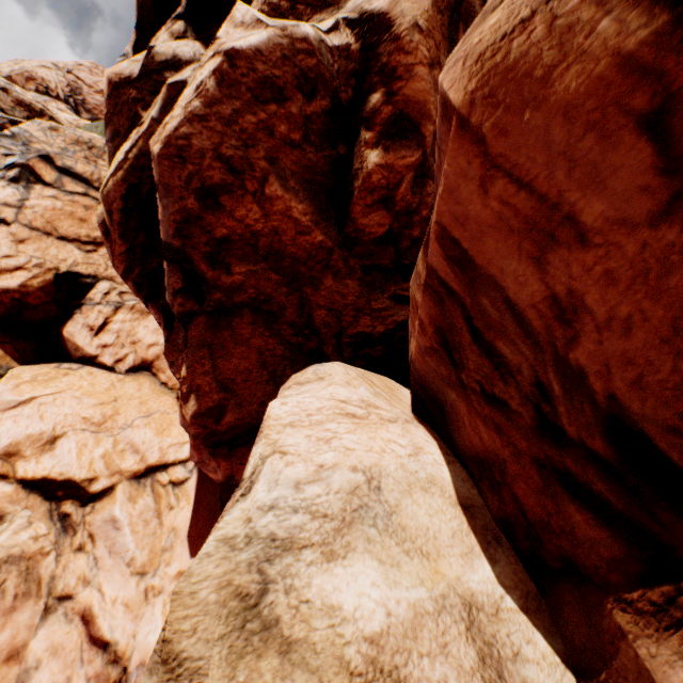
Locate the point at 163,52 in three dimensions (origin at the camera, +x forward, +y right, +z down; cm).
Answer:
(681, -354, -576)

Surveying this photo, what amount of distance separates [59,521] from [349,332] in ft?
45.9

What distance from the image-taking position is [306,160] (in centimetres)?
568

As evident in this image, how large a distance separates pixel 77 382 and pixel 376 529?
19.7 metres

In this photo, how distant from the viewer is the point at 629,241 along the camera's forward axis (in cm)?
215

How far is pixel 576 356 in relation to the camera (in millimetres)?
2615

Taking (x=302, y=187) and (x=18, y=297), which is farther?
(x=18, y=297)

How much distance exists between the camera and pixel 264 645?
235 centimetres

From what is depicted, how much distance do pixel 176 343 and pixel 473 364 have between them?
32.6ft

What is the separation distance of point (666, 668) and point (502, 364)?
7.32 ft

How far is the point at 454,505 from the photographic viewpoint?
145 inches

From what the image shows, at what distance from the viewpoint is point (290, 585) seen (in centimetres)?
249

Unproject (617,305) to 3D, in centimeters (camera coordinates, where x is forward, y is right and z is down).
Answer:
(232, 187, -24)

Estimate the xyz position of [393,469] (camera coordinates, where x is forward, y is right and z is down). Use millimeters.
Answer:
(3549, 538, 1325)

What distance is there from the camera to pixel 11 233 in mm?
18953

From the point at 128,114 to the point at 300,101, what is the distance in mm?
4619

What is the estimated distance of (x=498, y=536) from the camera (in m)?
3.71

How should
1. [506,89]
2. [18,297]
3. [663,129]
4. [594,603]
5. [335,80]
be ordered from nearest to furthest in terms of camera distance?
[663,129], [506,89], [594,603], [335,80], [18,297]

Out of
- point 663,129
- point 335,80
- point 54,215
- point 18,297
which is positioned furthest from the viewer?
point 54,215

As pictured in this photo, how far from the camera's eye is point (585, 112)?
210 cm

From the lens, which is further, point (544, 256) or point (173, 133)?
point (173, 133)

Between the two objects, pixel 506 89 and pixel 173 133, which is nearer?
pixel 506 89

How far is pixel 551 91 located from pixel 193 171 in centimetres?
470
